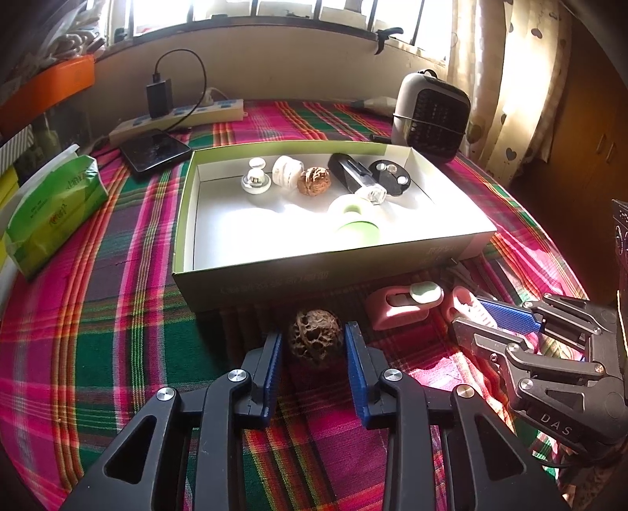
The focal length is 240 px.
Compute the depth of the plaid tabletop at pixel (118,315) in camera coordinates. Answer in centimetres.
11.7
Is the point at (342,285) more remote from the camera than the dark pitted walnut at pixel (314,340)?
yep
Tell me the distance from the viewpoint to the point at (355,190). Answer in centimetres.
20.9
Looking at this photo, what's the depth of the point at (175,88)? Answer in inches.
13.9
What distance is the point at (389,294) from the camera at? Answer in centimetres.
13.2
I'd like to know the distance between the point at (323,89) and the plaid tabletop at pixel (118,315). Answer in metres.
0.601
